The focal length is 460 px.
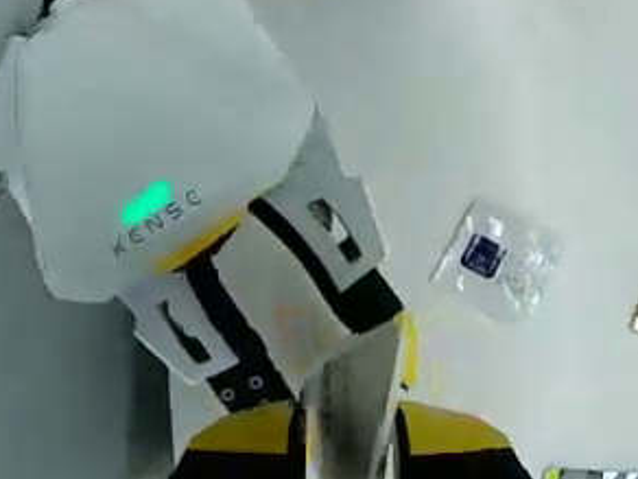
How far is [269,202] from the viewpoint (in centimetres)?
14.7

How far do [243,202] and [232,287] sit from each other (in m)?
0.215

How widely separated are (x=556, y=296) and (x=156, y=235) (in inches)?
9.84

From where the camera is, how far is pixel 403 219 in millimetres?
282

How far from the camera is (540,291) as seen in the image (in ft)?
0.839

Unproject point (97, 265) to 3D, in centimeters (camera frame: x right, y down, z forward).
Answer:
(-3.9, 0.5, 7.4)

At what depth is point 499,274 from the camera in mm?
262

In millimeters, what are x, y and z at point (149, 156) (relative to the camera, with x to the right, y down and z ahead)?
(-28, -13, 71)

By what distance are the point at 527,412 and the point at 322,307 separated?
13.9 centimetres

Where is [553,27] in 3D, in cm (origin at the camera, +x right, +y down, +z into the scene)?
(18.4, -16.5, 30.2)

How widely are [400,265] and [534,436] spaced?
0.134 meters

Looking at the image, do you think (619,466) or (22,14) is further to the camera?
(619,466)

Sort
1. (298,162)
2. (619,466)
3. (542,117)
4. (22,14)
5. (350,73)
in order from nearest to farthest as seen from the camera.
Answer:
(22,14), (298,162), (619,466), (542,117), (350,73)

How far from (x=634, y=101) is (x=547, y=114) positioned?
79 millimetres

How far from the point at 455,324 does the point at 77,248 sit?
0.229 meters

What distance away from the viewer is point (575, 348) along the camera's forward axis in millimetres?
243

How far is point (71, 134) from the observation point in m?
0.068

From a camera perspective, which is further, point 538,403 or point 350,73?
point 350,73

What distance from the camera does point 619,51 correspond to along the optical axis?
0.943ft

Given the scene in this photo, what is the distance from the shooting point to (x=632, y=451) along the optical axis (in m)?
0.218

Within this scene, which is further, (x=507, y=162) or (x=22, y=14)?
(x=507, y=162)

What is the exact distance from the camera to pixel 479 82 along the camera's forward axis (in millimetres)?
298

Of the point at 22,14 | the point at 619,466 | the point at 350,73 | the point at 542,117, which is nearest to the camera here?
the point at 22,14
